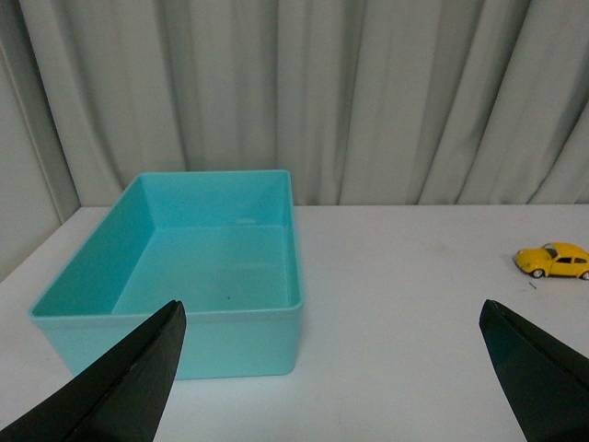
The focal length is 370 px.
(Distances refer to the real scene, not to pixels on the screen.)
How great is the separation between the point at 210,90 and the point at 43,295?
14.23 inches

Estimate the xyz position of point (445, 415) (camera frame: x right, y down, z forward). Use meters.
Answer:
(0.144, 0.180, 0.345)

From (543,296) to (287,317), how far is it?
1.265 feet

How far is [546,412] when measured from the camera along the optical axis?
0.257ft

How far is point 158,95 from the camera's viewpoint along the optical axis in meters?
0.546

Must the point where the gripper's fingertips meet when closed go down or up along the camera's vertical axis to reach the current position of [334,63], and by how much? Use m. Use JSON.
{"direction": "up", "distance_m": 0.256}

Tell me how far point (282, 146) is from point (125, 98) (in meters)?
0.252

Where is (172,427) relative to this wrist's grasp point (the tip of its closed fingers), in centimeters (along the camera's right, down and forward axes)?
(-11.8, 16.0, 22.6)

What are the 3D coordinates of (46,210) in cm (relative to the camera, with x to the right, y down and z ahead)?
(-39.9, -2.6, 58.6)

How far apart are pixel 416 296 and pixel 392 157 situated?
9.73 inches

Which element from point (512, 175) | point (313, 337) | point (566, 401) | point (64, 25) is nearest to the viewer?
point (566, 401)

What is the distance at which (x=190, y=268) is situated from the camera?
1.727 ft

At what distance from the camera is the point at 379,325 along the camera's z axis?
1.439 ft

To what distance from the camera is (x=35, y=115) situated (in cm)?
54.8

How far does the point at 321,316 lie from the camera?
44.9 cm

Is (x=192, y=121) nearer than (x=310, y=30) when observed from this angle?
No

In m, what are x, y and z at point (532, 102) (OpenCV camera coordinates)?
(0.375, -0.195, 0.573)

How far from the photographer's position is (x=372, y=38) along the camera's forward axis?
20.46 inches

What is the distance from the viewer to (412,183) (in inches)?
25.83

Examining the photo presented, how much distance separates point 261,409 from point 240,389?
0.030 meters

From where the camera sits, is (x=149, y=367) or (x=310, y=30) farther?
(x=310, y=30)

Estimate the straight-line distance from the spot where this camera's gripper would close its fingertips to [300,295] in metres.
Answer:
0.218

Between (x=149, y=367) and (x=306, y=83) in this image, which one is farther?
(x=306, y=83)

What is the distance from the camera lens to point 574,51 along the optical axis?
530 millimetres

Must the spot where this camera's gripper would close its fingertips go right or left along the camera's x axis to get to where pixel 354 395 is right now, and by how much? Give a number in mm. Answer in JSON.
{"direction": "right", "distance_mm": 51}

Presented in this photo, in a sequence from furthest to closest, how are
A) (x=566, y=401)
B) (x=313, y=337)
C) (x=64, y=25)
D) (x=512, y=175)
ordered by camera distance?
(x=512, y=175)
(x=64, y=25)
(x=313, y=337)
(x=566, y=401)

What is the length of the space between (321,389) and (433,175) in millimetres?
435
